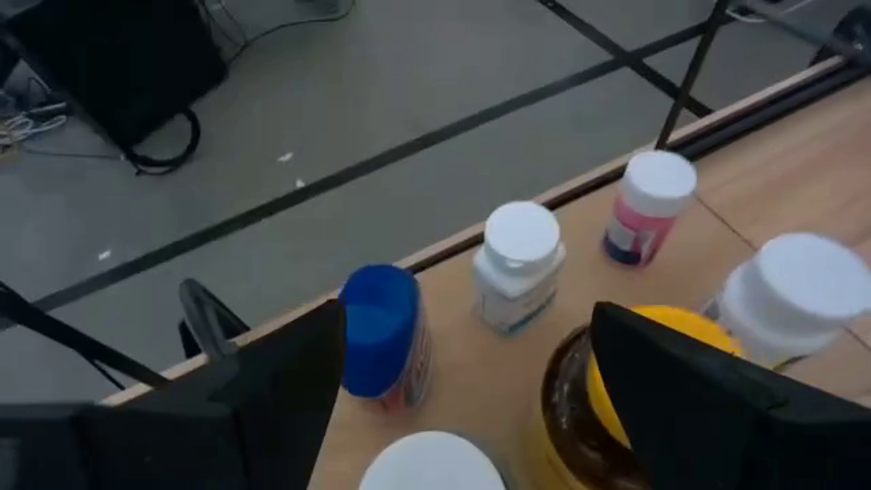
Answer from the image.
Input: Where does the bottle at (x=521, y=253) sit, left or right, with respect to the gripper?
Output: right
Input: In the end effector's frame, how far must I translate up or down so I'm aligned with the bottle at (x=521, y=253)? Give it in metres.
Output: down 0.022 m
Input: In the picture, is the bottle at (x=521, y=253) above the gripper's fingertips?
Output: yes
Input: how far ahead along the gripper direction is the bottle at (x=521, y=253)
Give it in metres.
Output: 0.111 m
